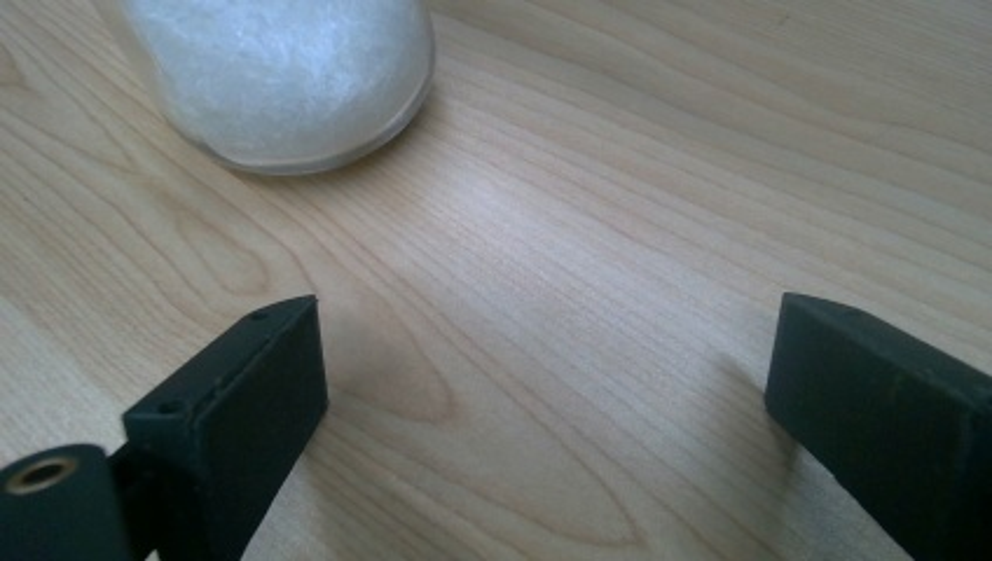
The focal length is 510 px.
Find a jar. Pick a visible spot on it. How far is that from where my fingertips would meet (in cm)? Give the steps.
Where the fingertips would meet: pixel (535, 310), depth ≈ 11.2 cm
Jar: pixel (286, 80), depth ≈ 12.4 cm
Ahead = object depth − fingertip depth = 12.4 − 11.2 = 1.2 cm
Right of the fingertips ≈ -6.0 cm
Down from the fingertips ≈ -5.6 cm
Straight-line distance = √(ahead² + right² + down²) = √(1.2² + (-6.0)² + (-5.6)²) = 8.3 cm
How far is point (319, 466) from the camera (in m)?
0.11
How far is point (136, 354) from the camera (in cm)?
12.3
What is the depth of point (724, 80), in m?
0.18
